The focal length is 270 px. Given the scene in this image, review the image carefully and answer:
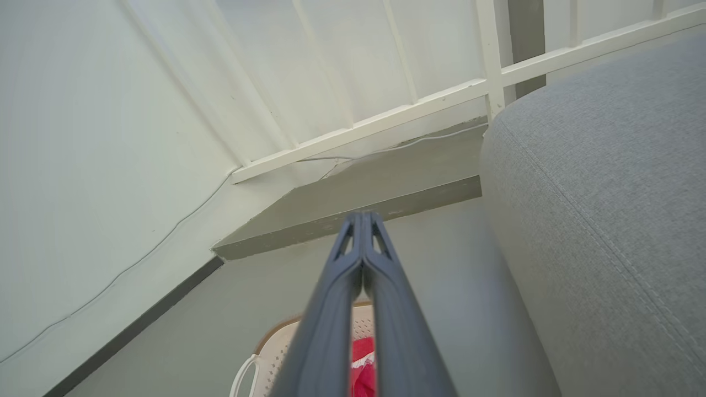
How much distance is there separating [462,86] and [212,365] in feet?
3.05

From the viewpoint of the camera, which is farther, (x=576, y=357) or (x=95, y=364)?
(x=95, y=364)

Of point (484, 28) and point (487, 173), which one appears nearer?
point (487, 173)

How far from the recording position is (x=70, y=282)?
28.14 inches

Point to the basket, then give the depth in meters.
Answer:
[276, 344], 0.475 meters

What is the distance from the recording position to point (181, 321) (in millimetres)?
808

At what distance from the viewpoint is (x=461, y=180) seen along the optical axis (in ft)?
2.25

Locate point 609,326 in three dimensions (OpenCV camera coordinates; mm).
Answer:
(176, 89, 177)

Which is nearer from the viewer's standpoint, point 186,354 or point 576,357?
point 576,357

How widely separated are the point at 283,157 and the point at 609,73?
74.9cm

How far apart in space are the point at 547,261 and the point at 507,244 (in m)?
0.13

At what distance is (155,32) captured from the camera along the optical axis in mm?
686

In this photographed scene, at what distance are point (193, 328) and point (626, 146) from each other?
973 millimetres

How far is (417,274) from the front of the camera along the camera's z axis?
604mm

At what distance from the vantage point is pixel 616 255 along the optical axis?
18.6 cm

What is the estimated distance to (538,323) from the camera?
0.31 m

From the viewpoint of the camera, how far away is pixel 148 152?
2.480 ft

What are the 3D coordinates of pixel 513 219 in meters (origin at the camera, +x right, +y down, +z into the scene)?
(0.194, 0.026, 0.324)
